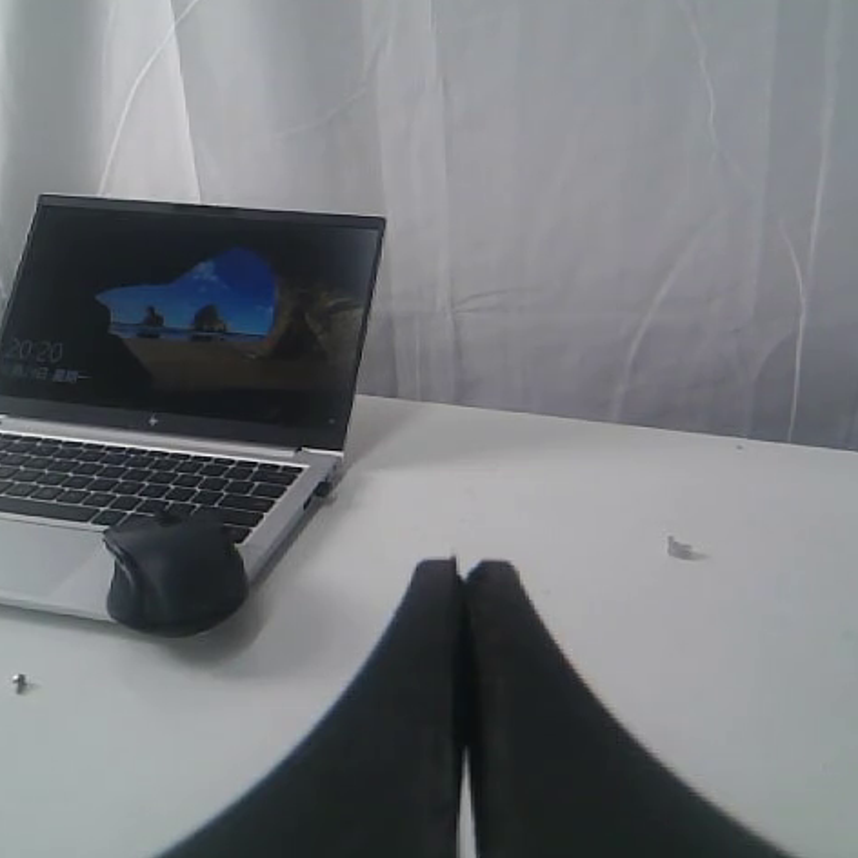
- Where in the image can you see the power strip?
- This image doesn't seem to have a power strip in it.
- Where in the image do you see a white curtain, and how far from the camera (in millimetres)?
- 693,208, 768 mm
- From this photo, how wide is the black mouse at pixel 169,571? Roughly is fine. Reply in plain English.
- Roughly 68 mm.
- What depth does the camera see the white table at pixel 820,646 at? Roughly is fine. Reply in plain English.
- About 478 mm from the camera.
